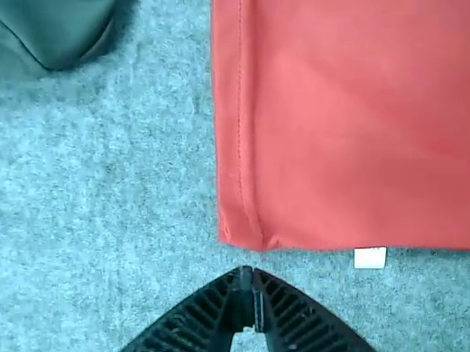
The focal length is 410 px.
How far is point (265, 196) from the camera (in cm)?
19.6
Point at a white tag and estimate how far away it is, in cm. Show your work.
Pixel: (370, 258)
Edges: (354, 257), (386, 257)
Apparent span = 386 − 354 = 32 px
Physical span ≈ 1.6 cm
Distance from the camera = focal length × physical span ÷ apparent span = 410 × 1.6 ÷ 32 = 20.5 cm
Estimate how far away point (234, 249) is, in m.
0.205
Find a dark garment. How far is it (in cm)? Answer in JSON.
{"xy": [53, 31], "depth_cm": 17.2}
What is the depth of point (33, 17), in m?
0.167
